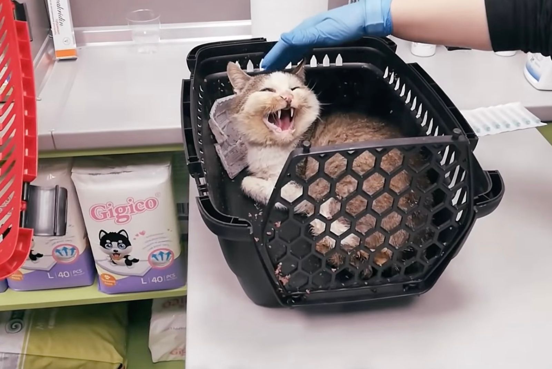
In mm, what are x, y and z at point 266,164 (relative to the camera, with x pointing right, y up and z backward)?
(-18, 39, -936)

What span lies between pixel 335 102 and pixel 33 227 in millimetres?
628

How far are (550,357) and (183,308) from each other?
1033 millimetres

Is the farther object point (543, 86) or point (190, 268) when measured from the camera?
point (543, 86)

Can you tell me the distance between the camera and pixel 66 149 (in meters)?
0.95

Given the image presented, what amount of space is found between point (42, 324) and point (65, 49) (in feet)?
2.48

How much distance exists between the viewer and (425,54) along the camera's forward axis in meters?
1.23

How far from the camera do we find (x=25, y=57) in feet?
2.47

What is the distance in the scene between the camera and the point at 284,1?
1.07 metres

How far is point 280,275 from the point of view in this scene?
0.64 m

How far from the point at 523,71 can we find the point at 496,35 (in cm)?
57

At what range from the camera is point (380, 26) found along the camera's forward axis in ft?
2.49

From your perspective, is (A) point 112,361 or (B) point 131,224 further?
(A) point 112,361

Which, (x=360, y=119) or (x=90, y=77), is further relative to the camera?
(x=90, y=77)

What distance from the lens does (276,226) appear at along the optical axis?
0.61 meters

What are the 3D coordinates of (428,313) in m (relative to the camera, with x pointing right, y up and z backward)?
(0.21, -0.18, -0.66)

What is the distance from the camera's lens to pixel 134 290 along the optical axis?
3.95 feet

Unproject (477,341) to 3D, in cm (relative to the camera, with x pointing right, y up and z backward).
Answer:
(26, -20, -63)

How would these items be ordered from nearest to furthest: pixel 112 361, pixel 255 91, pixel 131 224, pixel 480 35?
1. pixel 480 35
2. pixel 255 91
3. pixel 131 224
4. pixel 112 361

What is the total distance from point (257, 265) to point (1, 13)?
0.54 metres

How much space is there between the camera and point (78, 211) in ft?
3.55

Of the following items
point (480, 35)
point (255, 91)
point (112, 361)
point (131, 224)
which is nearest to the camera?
point (480, 35)

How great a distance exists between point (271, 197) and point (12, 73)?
474 millimetres
